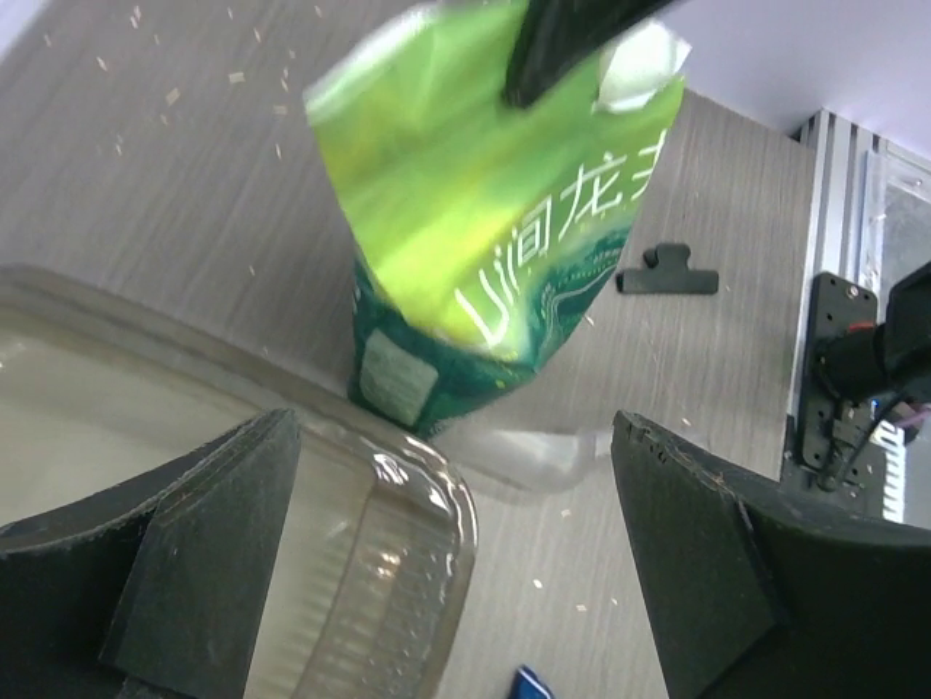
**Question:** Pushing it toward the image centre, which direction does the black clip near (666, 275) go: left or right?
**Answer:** left

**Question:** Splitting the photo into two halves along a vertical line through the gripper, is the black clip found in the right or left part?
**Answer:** right

